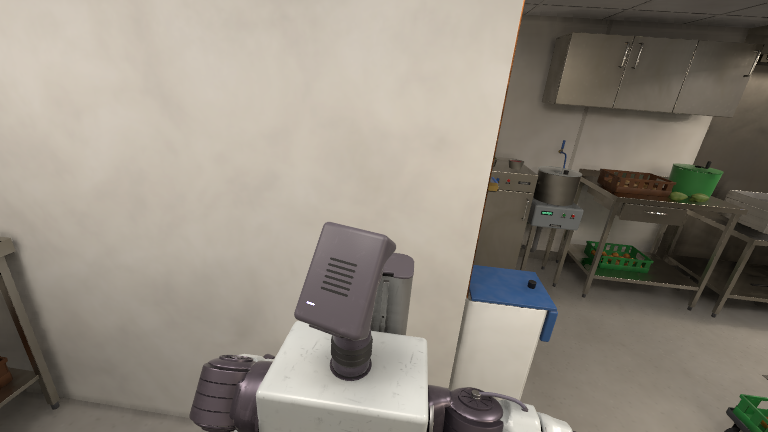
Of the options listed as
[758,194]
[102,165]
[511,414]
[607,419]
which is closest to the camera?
[511,414]

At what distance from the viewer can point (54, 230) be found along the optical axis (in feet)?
4.167

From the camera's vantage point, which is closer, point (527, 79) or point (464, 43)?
point (464, 43)

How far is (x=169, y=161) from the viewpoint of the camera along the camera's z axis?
1.114 m

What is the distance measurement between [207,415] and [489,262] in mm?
2527

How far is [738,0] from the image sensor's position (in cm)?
194.6

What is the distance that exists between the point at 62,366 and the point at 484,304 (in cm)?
193.2

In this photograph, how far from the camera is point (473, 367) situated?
52.36 inches

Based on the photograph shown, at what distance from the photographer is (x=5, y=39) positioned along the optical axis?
1029 mm

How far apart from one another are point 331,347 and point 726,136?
387.4 cm

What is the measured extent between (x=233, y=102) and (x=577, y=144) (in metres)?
2.959

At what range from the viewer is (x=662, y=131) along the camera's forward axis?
2.867m

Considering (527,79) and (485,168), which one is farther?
(527,79)

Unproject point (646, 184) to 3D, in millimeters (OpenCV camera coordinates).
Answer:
(2207, -265, 2790)

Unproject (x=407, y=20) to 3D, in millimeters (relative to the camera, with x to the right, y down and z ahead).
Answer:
(63, -524, 889)

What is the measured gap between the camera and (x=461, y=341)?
129.3 cm

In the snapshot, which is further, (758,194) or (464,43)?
(758,194)

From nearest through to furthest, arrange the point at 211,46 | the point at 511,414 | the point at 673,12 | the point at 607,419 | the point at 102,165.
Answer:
1. the point at 511,414
2. the point at 211,46
3. the point at 102,165
4. the point at 607,419
5. the point at 673,12

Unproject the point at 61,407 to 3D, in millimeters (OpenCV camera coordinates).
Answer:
(-1537, 912, 1581)

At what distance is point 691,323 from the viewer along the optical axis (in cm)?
256.7

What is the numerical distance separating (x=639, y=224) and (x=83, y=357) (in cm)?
419.4

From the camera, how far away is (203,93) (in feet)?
3.346

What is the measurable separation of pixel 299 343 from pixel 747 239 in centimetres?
337.7
